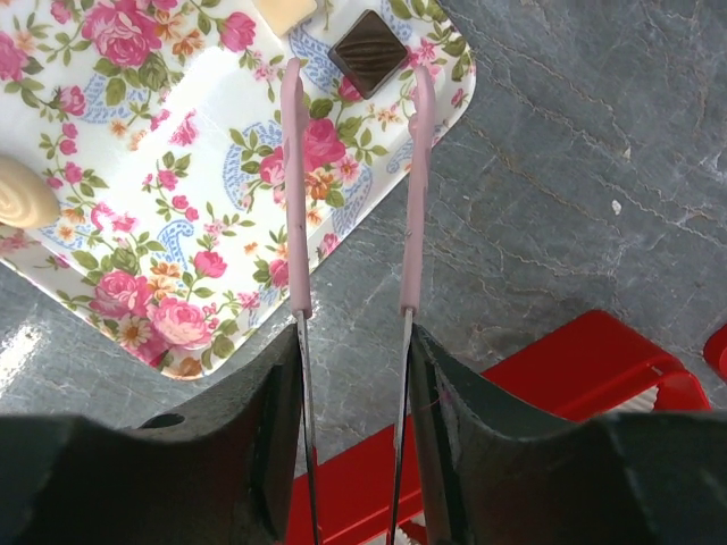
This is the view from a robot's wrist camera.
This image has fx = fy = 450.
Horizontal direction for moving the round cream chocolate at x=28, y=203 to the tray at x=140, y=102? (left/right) Right.
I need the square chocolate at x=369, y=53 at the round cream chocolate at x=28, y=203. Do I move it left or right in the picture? Left.
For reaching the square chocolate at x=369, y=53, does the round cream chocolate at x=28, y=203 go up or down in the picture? Up.
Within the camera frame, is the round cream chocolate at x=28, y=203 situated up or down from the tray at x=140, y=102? Down.
